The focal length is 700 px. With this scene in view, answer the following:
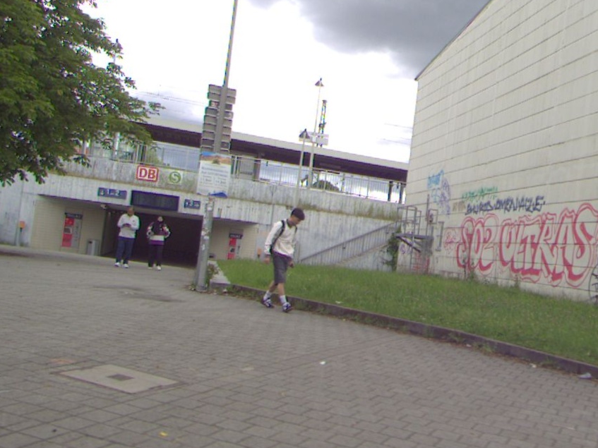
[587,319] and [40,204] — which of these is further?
[40,204]

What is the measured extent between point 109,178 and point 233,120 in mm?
22646

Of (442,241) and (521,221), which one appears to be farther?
(442,241)

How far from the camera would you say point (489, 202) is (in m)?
21.1

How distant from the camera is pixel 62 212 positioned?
119 ft

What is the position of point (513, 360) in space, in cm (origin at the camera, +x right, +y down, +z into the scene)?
(259, 159, 811)

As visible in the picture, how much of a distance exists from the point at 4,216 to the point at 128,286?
77.7 ft

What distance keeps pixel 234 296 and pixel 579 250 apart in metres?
7.86

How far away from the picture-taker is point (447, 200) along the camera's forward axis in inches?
988

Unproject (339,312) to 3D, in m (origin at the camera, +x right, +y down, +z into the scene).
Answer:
(0.68, 1.36, 11.24)

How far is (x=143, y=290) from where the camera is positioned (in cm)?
1338

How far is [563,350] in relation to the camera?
26.2 feet

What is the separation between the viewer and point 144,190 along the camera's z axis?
35.7 m

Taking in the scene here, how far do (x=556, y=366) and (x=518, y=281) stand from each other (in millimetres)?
11026

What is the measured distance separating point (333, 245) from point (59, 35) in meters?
18.5

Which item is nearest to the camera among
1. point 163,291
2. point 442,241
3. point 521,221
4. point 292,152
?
point 163,291

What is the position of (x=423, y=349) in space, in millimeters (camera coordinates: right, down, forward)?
(1538, 1482, 8392)

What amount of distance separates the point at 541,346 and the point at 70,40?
16.8m

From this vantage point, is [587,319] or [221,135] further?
[221,135]

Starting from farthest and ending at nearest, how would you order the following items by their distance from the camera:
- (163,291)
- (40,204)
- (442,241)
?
(40,204) → (442,241) → (163,291)

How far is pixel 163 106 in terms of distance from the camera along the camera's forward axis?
835 inches

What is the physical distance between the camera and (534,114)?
18.7 m

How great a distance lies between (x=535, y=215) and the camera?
17.8 meters
